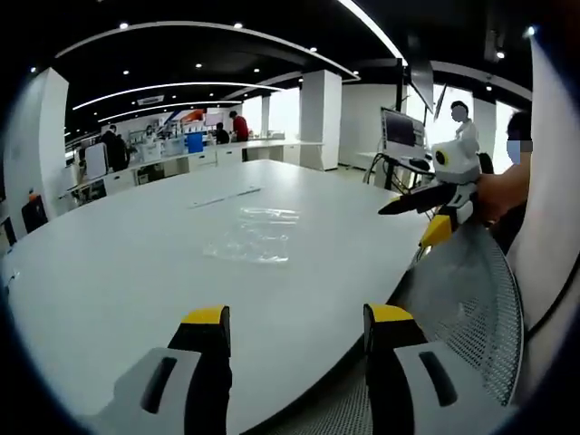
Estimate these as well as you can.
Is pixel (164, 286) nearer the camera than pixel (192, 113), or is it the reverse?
pixel (164, 286)
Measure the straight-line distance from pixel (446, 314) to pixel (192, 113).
7.662 m
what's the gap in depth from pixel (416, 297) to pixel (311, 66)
3.326 m
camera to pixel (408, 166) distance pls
0.664 m
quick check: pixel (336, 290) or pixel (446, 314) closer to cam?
pixel (446, 314)
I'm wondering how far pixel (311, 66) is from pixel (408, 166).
4.488 m
